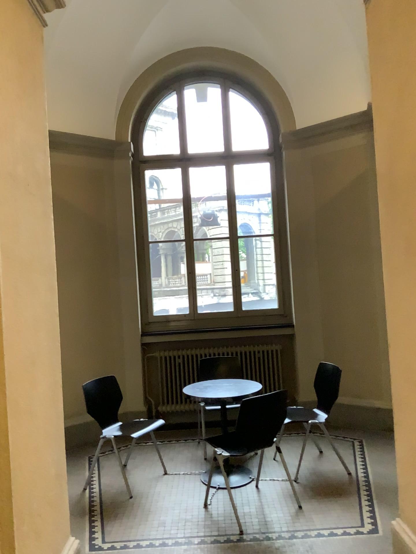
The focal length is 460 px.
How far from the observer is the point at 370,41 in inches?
92.4

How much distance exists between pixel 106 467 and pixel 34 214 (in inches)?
105

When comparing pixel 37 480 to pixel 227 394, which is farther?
pixel 227 394

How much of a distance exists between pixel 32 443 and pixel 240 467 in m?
2.20

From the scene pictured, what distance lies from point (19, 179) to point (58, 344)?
989 millimetres

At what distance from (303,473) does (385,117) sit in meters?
2.72

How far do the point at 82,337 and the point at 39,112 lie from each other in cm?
296

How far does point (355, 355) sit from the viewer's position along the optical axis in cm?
483

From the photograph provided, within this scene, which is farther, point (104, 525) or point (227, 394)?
point (227, 394)

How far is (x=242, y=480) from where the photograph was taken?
3.53 meters

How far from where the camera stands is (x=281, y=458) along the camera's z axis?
388cm

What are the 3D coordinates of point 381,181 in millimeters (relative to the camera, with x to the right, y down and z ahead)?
(880, -478, 2352)

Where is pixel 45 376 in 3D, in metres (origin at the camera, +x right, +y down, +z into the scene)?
(-0.78, 0.48, 2.21)

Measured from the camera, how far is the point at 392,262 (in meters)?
2.28

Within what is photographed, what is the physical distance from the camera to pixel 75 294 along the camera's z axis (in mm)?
4840

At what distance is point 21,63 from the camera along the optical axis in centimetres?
214

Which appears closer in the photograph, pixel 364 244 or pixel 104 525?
pixel 104 525

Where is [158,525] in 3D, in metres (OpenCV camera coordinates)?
(-0.33, 1.62, 2.98)

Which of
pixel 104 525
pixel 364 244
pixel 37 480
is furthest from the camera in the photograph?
pixel 364 244

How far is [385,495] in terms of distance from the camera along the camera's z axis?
3242 millimetres

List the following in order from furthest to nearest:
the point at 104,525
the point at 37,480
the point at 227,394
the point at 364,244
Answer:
1. the point at 364,244
2. the point at 227,394
3. the point at 104,525
4. the point at 37,480

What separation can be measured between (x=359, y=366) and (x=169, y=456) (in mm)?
2149

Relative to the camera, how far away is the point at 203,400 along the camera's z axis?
3596 mm
